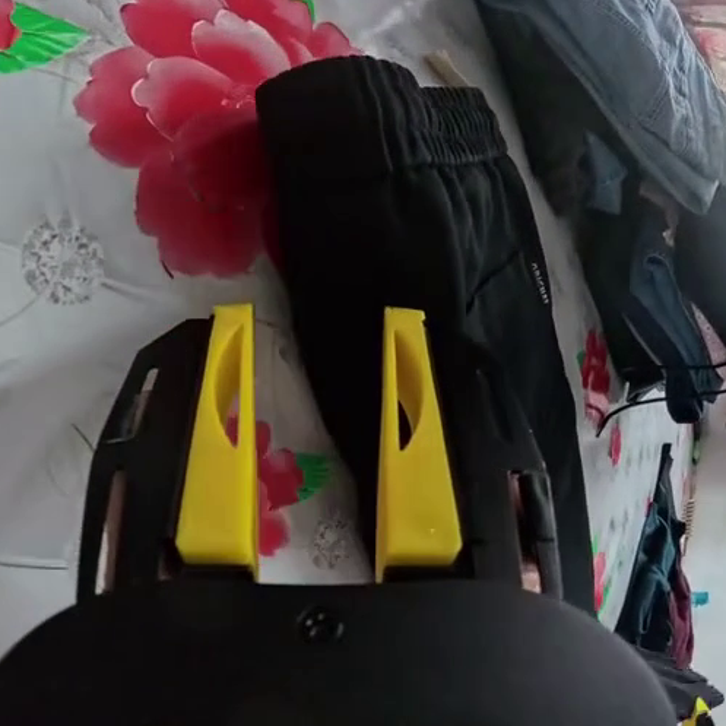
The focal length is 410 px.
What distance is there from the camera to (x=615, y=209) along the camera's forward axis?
17.24 inches

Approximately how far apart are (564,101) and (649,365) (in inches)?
17.61

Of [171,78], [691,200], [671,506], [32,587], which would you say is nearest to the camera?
[32,587]

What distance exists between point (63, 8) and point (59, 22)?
0.034 ft

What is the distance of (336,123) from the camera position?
0.158 metres

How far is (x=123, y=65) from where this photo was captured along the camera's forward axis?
0.453 ft

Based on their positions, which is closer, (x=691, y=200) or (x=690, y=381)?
(x=691, y=200)

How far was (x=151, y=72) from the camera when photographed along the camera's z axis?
148 mm

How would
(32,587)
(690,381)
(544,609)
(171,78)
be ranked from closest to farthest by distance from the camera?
(544,609) → (32,587) → (171,78) → (690,381)

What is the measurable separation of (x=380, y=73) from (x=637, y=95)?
14.46 inches

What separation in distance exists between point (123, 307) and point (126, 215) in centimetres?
4.0

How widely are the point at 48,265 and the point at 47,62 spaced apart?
9.6 cm

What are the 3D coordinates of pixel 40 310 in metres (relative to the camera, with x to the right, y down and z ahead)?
(-0.121, -0.016, 0.124)

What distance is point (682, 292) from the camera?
0.439 meters

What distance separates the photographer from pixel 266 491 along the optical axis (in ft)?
0.631

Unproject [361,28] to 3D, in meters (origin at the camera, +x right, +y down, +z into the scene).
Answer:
(0.004, -0.252, 0.247)

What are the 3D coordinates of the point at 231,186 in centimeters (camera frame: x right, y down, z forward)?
(-6.4, -8.6, 18.1)

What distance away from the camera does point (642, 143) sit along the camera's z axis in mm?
364

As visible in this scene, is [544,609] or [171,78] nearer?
[544,609]

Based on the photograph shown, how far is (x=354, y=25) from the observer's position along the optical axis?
242mm

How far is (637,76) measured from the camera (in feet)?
1.017

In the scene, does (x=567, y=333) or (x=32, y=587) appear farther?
(x=567, y=333)

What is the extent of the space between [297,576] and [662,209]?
22.04 inches
